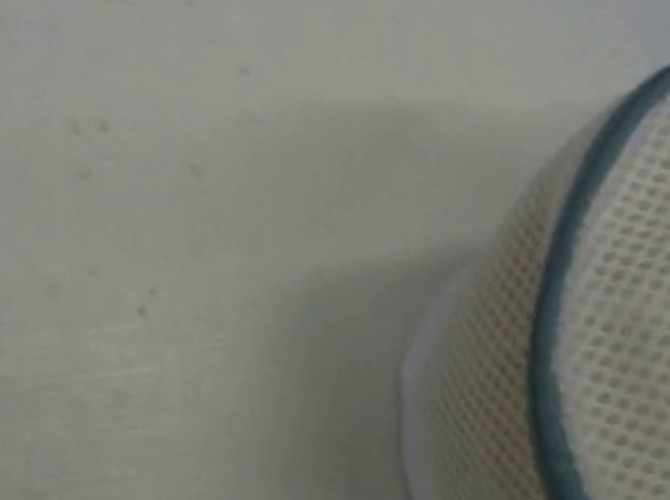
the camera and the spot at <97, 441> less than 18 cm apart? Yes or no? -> No
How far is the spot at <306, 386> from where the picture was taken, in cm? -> Roughly 32.2 cm from the viewpoint.
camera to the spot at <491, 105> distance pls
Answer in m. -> 0.381 m.
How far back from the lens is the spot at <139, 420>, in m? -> That's 0.300 m.
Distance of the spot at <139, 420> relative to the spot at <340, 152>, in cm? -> 11.4 cm or so.
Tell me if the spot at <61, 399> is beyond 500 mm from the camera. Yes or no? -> No
